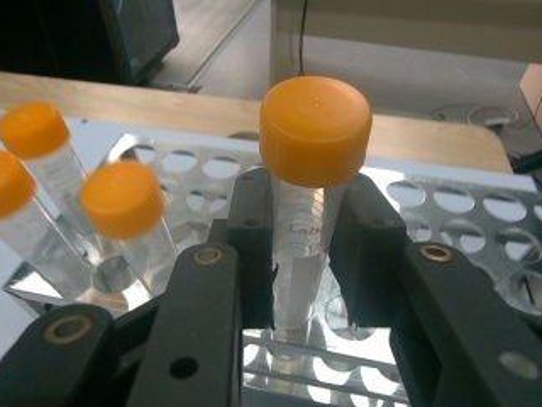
**Range to the orange-capped tube at [305, 189]?
a: 6.7cm
b: 24.0cm
c: 45.4cm
d: 12.7cm**
a

**For this image, determine the depth of pixel [512, 124].
a: 157.9cm
b: 246.2cm**
a

**What is the distance between the metal rack at [510, 211] and the orange-capped tube at [305, 189], measured point to point?
a: 15.4cm
b: 66.9cm
c: 32.1cm**
a

**Tell me how far into the scene pixel [522, 216] sits, measured from the camera.
a: 3.8cm
b: 8.0cm
c: 17.2cm
d: 36.9cm**
c

**The metal rack at [510, 211] closer than 40cm to the lens?
a: No
b: Yes**
b

**Estimate how far from the lens pixel [129, 250] is.
a: 33.3cm
b: 18.9cm
c: 10.7cm**
c

**How much further from the camera does pixel [163, 53] appear to be than pixel [112, 92]?
a: 138.5cm
b: 92.5cm**
a

**Now determine: pixel [87, 65] or pixel [51, 348], which is farther from the camera?
a: pixel [87, 65]
b: pixel [51, 348]**
a

